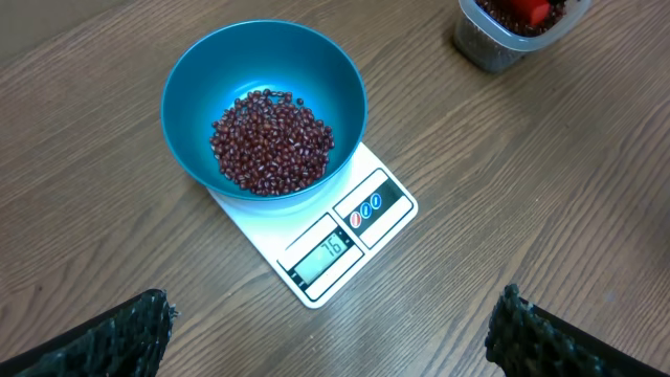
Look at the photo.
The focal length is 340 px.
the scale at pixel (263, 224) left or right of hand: left
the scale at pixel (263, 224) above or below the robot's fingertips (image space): above
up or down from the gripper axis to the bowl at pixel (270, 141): down
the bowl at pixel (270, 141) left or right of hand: left
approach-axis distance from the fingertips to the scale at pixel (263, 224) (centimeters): 20.6
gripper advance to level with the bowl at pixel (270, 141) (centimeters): 24.0
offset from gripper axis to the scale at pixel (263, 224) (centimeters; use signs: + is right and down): -7.0, 10.1
